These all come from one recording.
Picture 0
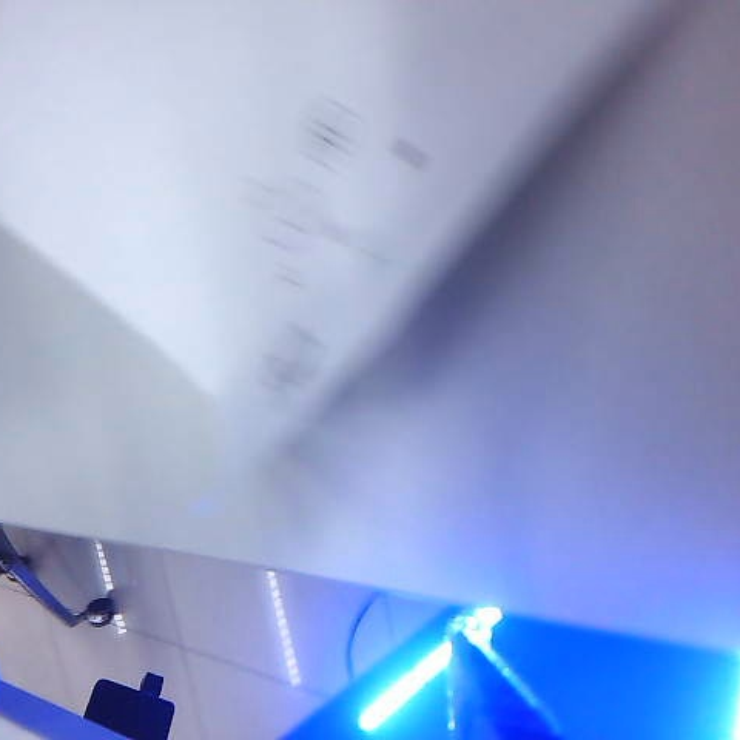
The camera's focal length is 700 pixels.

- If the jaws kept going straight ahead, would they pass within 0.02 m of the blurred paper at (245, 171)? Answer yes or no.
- No
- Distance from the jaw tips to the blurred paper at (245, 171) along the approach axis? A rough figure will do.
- The blurred paper at (245, 171) is 0.12 m ahead.
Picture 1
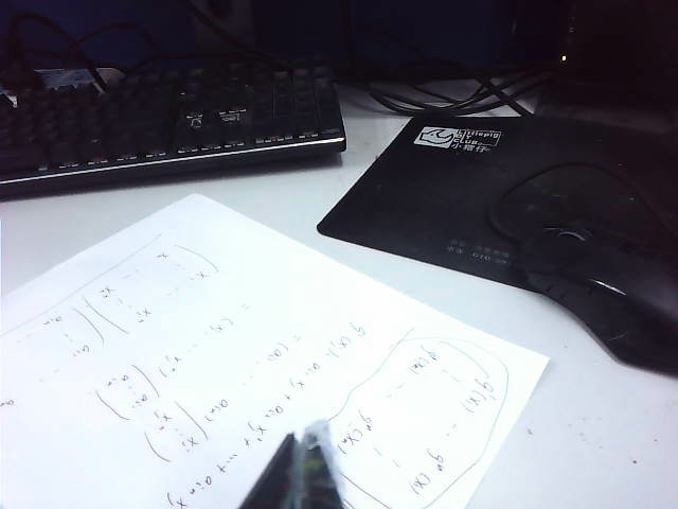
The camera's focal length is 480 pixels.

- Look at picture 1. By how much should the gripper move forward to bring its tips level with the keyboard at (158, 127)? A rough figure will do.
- The keyboard at (158, 127): 0.33 m.
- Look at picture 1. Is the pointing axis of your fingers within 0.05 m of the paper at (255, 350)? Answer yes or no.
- No
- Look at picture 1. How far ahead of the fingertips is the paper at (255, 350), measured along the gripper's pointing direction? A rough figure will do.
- It's 0.13 m.
